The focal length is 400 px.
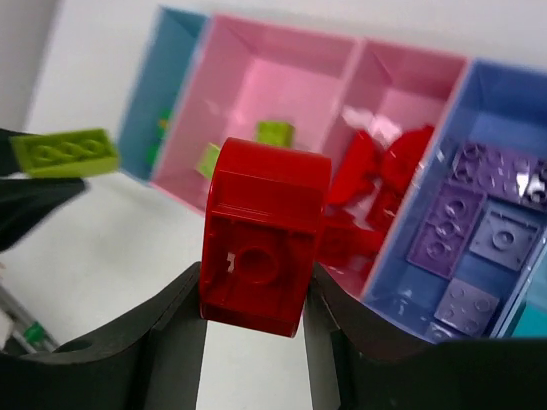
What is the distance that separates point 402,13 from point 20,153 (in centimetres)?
31.9

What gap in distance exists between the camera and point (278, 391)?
1.160 feet

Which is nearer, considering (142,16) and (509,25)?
(509,25)

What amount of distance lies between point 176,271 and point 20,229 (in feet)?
0.585

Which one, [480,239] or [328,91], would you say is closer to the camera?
[480,239]

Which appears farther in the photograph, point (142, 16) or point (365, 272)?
point (142, 16)

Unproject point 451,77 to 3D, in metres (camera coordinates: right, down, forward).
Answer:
(0.119, -0.085, 0.266)

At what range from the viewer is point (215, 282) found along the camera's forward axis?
12.2 cm

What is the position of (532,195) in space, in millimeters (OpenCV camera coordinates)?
(164, -6, 250)

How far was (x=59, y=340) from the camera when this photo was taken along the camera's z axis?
0.539 meters

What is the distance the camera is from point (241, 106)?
16.20 inches

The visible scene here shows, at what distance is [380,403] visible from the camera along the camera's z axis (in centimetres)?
5.1

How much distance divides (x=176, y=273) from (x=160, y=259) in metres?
0.030

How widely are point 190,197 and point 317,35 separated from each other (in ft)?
0.578

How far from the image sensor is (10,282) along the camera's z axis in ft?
2.055

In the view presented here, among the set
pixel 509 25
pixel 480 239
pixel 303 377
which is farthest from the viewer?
pixel 303 377

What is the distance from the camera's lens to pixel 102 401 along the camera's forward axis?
0.052 metres

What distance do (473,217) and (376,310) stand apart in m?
0.095

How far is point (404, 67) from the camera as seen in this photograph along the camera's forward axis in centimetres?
28.4

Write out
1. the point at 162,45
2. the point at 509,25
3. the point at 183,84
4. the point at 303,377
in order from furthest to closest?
the point at 183,84, the point at 162,45, the point at 303,377, the point at 509,25

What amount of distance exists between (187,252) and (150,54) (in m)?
0.208

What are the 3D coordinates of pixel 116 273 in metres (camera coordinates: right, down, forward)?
(-0.197, 0.086, 0.491)

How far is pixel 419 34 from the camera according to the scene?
0.327 metres
